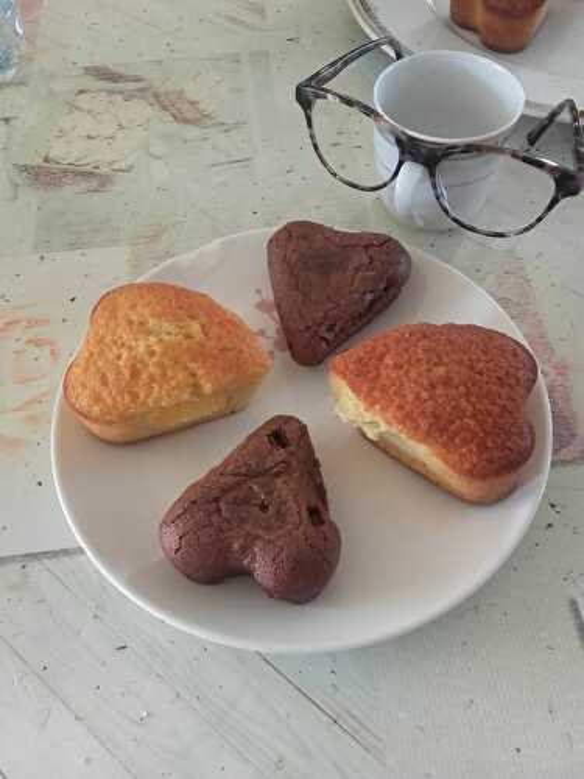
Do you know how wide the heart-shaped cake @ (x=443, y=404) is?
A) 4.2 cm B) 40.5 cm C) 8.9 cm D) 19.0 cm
C
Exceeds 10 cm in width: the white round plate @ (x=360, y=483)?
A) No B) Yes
B
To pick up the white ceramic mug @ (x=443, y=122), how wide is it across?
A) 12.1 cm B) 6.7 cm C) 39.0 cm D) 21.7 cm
B
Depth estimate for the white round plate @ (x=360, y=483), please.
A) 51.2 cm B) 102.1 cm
A
